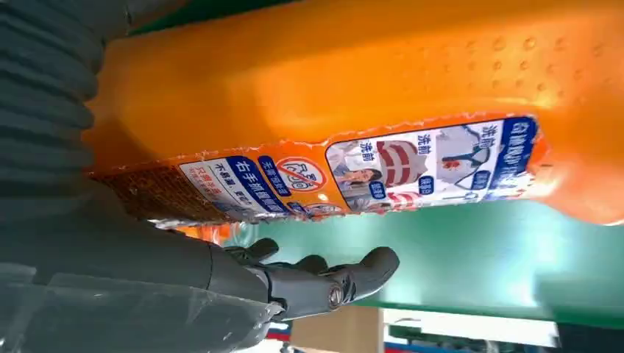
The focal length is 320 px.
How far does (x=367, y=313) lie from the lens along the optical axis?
2.448 feet

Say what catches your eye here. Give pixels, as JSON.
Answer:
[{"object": "bottle", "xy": [368, 111]}]
